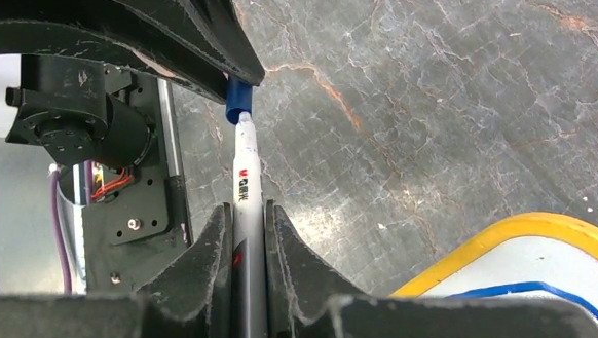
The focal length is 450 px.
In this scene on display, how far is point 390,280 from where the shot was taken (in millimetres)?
329

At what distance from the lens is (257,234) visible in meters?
0.130

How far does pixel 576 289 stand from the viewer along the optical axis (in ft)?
0.419

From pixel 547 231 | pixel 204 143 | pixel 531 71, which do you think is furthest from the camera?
pixel 204 143

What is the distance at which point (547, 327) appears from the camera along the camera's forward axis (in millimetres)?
34

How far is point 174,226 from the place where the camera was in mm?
396

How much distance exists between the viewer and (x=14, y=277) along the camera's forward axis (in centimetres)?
44.0

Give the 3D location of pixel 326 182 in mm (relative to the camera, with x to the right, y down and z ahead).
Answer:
(21, 11, 363)

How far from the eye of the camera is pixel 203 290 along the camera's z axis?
0.078 m

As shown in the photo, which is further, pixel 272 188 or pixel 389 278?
pixel 272 188

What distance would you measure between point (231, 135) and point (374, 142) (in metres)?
0.129

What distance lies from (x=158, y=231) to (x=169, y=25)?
0.277 meters

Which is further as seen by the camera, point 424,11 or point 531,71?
point 424,11

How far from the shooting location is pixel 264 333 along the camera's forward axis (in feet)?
0.331

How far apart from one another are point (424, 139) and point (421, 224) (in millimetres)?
65

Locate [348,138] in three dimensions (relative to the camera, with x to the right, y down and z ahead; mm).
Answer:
(39, -25, 367)

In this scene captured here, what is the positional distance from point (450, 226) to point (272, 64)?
0.206m

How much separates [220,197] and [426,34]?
220 millimetres

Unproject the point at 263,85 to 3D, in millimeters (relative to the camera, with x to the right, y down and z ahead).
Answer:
(-33, -76, 404)

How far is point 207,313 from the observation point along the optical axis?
0.065 metres

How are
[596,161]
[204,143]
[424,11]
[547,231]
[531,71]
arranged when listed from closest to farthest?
1. [547,231]
2. [596,161]
3. [531,71]
4. [424,11]
5. [204,143]

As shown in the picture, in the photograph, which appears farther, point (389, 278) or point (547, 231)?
point (389, 278)

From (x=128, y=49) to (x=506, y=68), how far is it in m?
0.286
